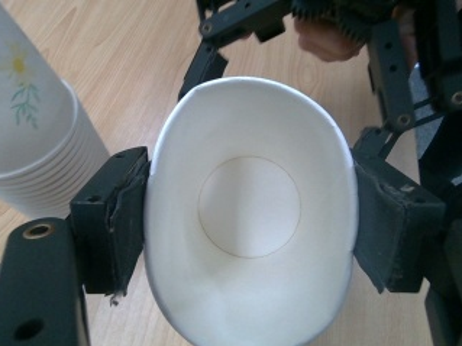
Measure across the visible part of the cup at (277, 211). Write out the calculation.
Physical size: about 6.2 cm
Endpoints: (145, 211), (357, 211)
Apparent size = 357 - 145 = 212 px
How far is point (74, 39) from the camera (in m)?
0.34
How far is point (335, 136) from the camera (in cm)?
9.3
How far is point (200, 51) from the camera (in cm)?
16.9
